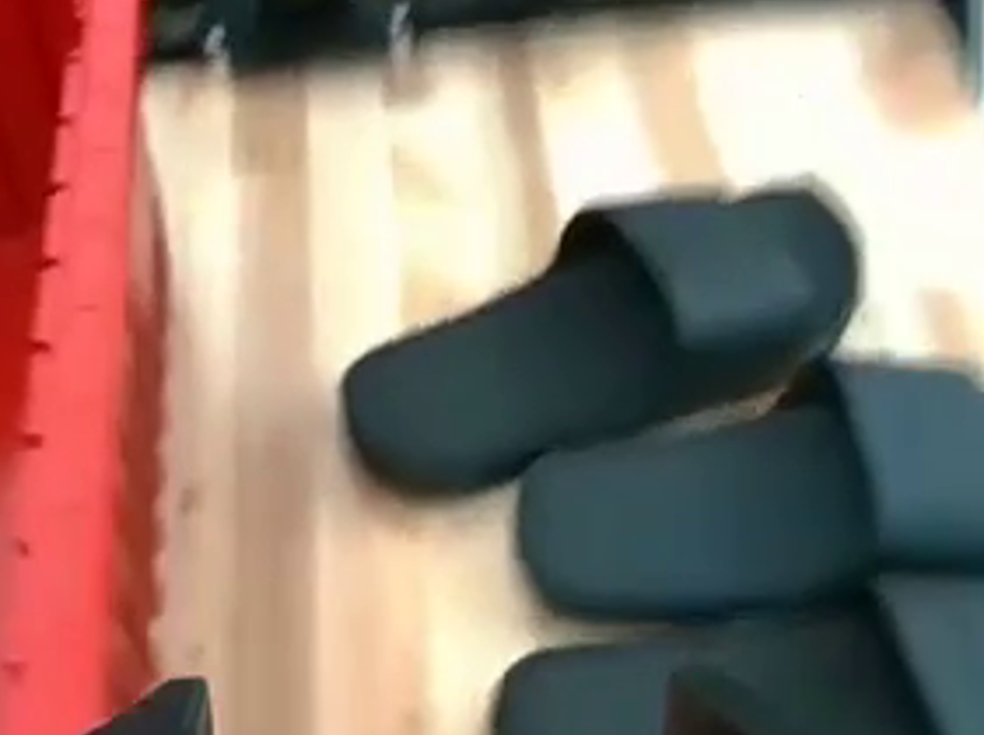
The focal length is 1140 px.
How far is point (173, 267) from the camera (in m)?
0.599
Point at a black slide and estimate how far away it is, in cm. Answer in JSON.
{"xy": [691, 302], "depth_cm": 47.1}
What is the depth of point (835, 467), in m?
0.458
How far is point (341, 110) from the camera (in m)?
0.660
